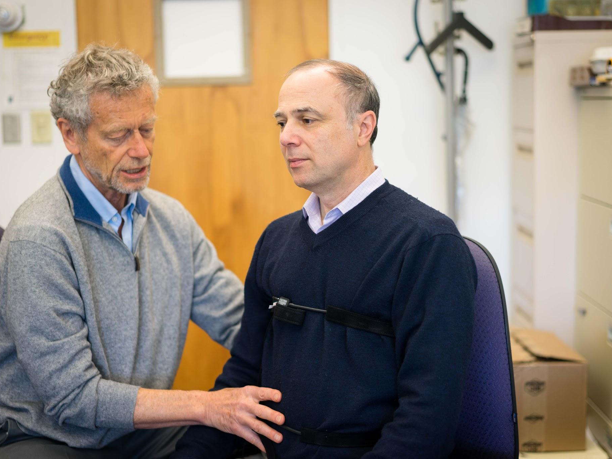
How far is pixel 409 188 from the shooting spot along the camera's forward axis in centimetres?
290

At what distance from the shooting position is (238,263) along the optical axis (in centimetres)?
298

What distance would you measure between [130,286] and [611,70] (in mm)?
1629

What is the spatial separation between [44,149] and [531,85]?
2.09m

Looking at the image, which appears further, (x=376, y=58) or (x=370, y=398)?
(x=376, y=58)

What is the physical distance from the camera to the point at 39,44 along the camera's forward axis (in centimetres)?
287

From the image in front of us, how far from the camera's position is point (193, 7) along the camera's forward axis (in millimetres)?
2857

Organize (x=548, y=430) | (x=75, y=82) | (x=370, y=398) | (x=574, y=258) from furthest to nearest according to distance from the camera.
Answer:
1. (x=574, y=258)
2. (x=548, y=430)
3. (x=75, y=82)
4. (x=370, y=398)

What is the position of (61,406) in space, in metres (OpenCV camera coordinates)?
(-0.52, 0.38, 1.40)

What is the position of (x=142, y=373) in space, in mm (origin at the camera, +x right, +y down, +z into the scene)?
(-396, 349, 1591)

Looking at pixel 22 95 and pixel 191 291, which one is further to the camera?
pixel 22 95

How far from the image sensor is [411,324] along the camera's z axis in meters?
1.20

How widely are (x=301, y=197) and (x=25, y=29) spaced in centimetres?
141

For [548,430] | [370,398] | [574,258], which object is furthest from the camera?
[574,258]

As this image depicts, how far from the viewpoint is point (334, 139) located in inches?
52.7

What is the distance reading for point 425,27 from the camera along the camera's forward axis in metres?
2.81

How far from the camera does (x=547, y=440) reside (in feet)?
7.00

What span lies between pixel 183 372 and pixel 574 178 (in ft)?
6.10

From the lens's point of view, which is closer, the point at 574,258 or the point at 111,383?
the point at 111,383

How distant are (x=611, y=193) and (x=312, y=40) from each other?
4.56 ft

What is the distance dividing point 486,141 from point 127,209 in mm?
1784

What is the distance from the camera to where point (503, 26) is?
9.17 feet

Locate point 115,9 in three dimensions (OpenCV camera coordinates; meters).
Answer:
(-0.82, -0.95, 2.84)
